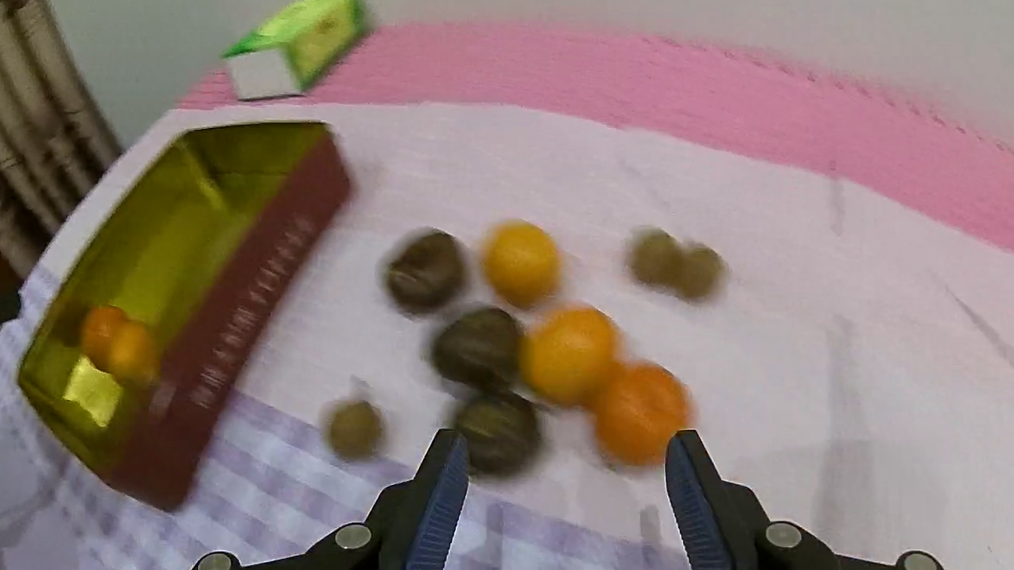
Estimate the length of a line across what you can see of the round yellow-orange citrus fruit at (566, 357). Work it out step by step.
True span ≈ 4.0 cm
Opposite edges: (535, 391), (606, 316)
Apparent span = sqrt((606 - 535)^2 + (391 - 316)^2) = 103 px
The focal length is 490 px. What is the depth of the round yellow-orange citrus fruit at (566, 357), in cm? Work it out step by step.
Depth = focal length * true span / apparent span = 490 * 4.0 / 103 = 19.0 cm
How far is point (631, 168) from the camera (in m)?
0.287
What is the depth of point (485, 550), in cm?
17.0
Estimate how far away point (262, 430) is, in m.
0.199
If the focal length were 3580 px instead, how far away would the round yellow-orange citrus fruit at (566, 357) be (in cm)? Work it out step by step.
Depth = focal length * true span / apparent span = 3580 * 4.0 / 103 = 139.0 cm
